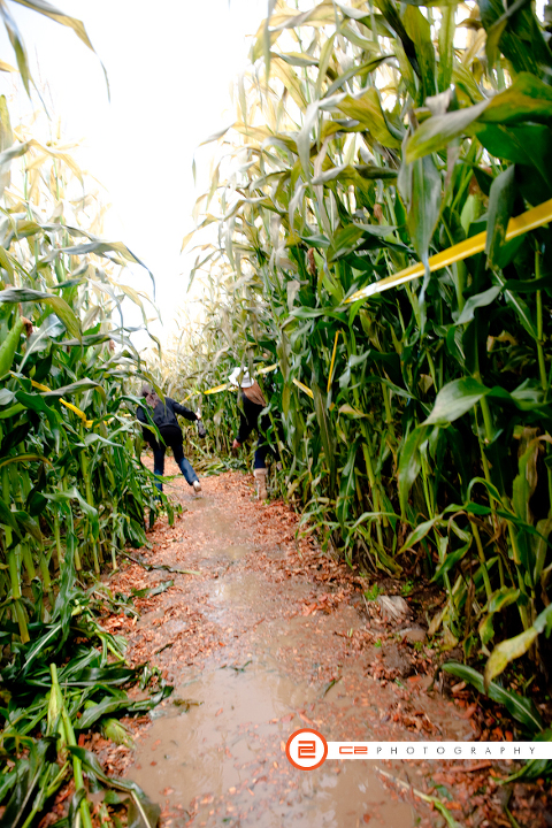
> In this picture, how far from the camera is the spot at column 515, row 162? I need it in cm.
Around 171.2 cm.
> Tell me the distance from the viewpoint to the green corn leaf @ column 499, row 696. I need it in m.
Around 1.993 m.
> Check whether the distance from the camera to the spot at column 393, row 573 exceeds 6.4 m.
No.
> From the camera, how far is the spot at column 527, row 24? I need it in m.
Around 1.673 m.
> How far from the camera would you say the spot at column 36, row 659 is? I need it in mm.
Around 2486 mm.
